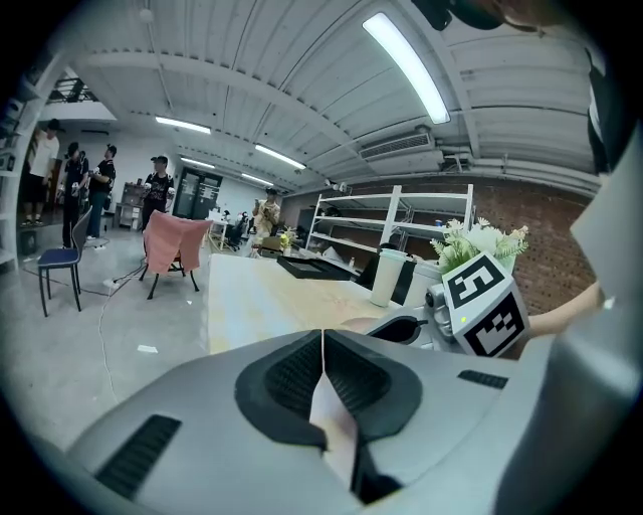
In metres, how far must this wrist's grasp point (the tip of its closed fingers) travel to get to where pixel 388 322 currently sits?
0.120

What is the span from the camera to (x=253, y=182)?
207.58 inches

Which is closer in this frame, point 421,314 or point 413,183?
point 421,314

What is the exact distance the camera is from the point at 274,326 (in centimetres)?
24.2

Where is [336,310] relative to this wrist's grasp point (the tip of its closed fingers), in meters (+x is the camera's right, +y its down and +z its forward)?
(0.028, 0.084, 0.262)

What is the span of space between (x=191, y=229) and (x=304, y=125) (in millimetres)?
2632

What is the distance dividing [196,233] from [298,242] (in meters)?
3.463

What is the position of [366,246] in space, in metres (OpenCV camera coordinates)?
(0.738, -0.152, 2.460)

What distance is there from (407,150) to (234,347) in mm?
2887

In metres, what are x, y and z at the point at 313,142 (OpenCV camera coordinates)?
(-0.167, -2.442, 2.812)

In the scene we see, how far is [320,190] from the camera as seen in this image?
4.666m

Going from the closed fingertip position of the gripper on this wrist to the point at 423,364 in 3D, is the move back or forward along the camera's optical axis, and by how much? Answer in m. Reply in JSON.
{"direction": "back", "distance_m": 0.058}

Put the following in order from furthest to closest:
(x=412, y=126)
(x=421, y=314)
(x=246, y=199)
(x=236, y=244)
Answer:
(x=246, y=199) > (x=236, y=244) > (x=412, y=126) > (x=421, y=314)

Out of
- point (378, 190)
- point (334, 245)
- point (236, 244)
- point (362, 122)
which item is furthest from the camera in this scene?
point (236, 244)

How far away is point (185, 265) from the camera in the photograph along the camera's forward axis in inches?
49.51

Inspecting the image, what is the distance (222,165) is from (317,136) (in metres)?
3.929

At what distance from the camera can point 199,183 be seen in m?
4.515

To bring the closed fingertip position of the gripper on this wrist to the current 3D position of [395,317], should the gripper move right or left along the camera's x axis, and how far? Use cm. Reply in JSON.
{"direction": "right", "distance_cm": 9.3}

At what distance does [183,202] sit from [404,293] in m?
7.167

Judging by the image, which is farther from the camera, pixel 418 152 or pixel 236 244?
pixel 236 244

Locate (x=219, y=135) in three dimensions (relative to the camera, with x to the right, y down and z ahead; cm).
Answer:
(-250.6, -296.7, 271.4)

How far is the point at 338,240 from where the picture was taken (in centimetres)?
301.0

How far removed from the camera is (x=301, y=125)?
91.55 inches

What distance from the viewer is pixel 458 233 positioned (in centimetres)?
26.6

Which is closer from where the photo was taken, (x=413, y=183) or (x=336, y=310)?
(x=336, y=310)

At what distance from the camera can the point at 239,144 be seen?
10.064 feet

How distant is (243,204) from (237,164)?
1513 millimetres
